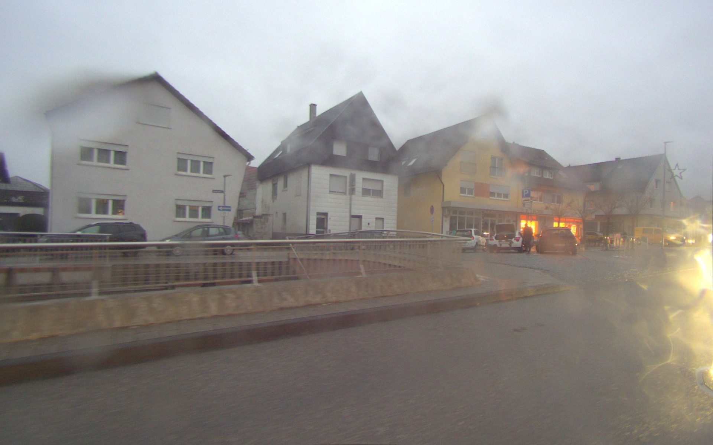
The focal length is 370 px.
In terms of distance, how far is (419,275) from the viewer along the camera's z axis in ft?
24.0

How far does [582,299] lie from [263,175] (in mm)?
35010

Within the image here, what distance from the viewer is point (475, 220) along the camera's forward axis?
37.0 m

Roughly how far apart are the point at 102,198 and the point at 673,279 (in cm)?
2550

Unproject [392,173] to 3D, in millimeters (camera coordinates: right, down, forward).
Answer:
(3031, -4512, 33012)

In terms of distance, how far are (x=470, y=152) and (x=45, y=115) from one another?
106 ft

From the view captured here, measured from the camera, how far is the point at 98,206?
67.0 ft

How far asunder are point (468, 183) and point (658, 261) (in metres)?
22.6

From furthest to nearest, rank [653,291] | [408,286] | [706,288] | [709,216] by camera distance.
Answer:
[709,216], [706,288], [653,291], [408,286]

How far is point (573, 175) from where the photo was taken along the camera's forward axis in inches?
1820

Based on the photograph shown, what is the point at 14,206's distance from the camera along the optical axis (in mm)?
21646

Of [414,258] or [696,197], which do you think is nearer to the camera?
[414,258]

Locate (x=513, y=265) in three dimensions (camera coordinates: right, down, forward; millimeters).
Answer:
(4807, 1210, 11361)

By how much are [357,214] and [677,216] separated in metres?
57.4

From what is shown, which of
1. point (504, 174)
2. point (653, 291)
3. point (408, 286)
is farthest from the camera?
point (504, 174)

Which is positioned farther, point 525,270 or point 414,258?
point 525,270

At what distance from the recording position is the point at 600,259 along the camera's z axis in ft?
45.4

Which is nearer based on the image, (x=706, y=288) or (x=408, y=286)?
(x=408, y=286)

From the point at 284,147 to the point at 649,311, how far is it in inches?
1233

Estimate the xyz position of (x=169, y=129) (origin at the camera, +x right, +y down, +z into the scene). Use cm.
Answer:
(-1158, -561, 2231)

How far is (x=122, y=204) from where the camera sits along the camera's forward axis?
68.8ft

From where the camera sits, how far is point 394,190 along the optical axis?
109 ft

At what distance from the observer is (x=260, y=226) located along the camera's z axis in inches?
1395
